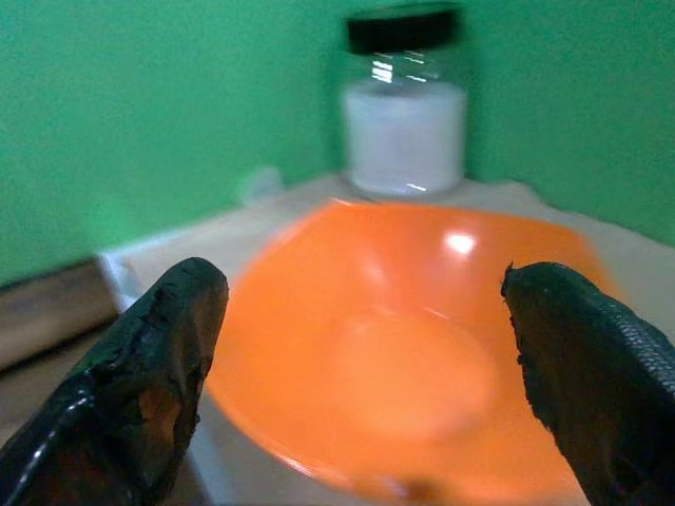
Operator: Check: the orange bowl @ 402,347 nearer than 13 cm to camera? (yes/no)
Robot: No
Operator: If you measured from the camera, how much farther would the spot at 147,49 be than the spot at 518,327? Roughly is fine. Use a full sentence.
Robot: The spot at 147,49 is farther from the camera than the spot at 518,327 by 24 cm.
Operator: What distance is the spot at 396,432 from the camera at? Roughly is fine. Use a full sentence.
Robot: The range from the camera to the spot at 396,432 is 20 cm.
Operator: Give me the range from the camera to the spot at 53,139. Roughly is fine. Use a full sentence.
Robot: From the viewpoint of this photo, the spot at 53,139 is 33 cm away.
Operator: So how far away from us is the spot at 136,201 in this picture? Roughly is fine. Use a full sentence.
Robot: The spot at 136,201 lies at roughly 38 cm from the camera.
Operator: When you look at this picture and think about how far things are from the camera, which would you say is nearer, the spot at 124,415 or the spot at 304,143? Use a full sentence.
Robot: Of the spot at 124,415 and the spot at 304,143, the lower depth value goes to the spot at 124,415.
